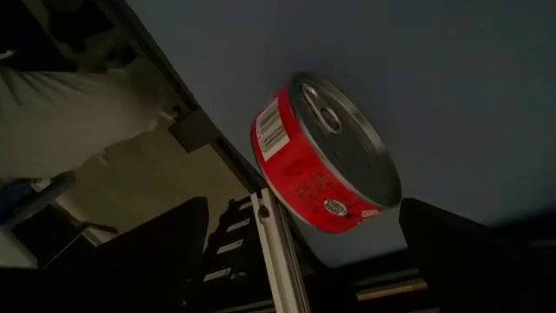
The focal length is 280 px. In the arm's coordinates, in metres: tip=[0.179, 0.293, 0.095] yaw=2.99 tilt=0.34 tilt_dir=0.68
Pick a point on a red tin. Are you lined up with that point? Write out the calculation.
Red tin: at (323, 158)
Where the gripper would land: (312, 183)
Error right in the image ≈ 0.003 m
Error up in the image ≈ 0.011 m
Image right, in the arm's axes = (cos(yaw), sin(yaw)) = (cos(2.99), sin(2.99)) = (-0.989, 0.151)
Image up, in the arm's axes = (-sin(yaw), cos(yaw)) = (-0.151, -0.989)
Move = error right * image right + error up * image up = 0.003 * (-0.989, 0.151) + 0.011 * (-0.151, -0.989) = (-0.005, -0.010) m
Target = tip + move = (0.179, 0.293) + (-0.005, -0.010) = (0.174, 0.283) m
Length of the move = sqrt((-0.005)^2 + (-0.010)^2) = 0.011 m
Lined up (within 0.02 m)? 0.011 < 0.02, so yes
